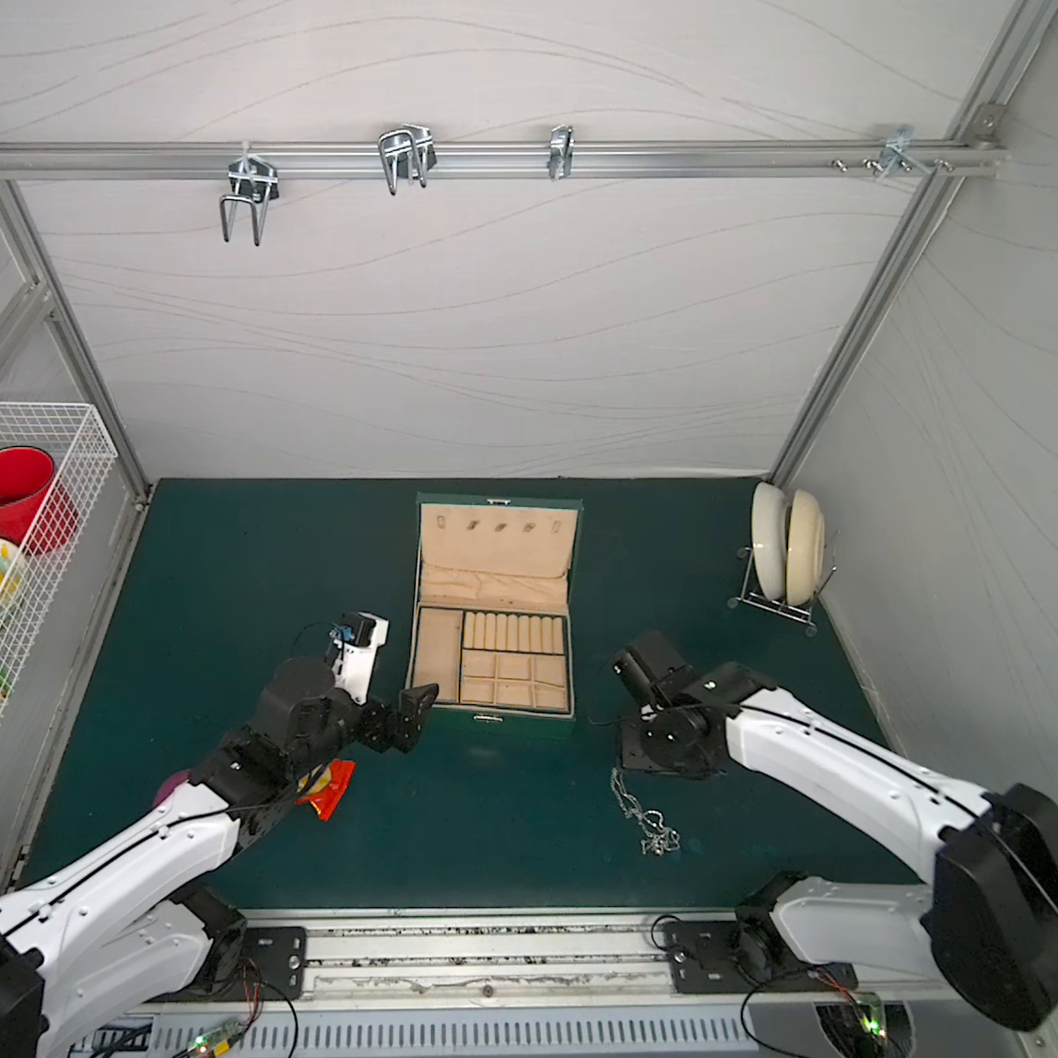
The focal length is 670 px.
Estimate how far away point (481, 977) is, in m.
0.743
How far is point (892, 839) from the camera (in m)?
0.481
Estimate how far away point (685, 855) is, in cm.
82.9
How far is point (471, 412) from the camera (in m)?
1.150
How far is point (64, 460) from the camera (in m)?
0.712
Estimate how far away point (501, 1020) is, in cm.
72.2
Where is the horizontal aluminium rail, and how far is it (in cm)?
(421, 158), 75.4 cm
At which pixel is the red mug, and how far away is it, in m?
(10, 492), 0.671 m
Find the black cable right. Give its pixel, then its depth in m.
(755, 1016), 0.723 m
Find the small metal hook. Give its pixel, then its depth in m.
(561, 151), 0.805 m
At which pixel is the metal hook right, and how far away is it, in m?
(898, 146), 0.780 m
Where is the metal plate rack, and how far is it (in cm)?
(750, 595), 104.0 cm
